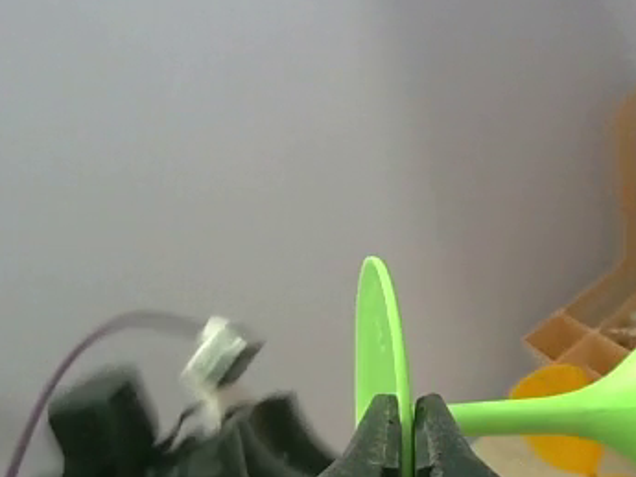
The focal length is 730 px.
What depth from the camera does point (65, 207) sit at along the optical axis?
0.80 m

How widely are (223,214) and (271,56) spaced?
0.591 ft

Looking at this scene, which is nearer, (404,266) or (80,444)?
(80,444)

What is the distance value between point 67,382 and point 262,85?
1.295 feet

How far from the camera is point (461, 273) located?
935mm

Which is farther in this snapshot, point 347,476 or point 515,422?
point 515,422

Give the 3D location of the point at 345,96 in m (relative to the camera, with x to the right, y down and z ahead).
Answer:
(0.034, -0.160, 0.852)

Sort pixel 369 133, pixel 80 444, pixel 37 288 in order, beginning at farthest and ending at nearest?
1. pixel 369 133
2. pixel 37 288
3. pixel 80 444

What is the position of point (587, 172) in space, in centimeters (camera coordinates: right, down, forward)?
(36.1, -9.0, 95.1)

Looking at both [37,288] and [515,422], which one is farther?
[37,288]

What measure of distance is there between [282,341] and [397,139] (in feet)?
0.92

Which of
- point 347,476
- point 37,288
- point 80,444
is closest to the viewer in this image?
point 347,476

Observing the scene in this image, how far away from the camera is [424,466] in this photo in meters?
0.10

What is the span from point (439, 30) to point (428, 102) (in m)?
0.08

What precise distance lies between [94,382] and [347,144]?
43.2 cm

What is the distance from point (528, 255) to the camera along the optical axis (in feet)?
3.13

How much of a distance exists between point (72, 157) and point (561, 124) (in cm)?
58.2

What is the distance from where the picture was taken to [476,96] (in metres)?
0.89

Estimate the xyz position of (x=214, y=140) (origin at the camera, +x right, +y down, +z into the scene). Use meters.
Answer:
(-0.109, -0.104, 0.826)

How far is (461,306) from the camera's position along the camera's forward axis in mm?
945

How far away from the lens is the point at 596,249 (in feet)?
3.21

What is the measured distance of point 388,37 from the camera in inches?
33.42

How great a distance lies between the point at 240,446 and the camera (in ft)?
1.67
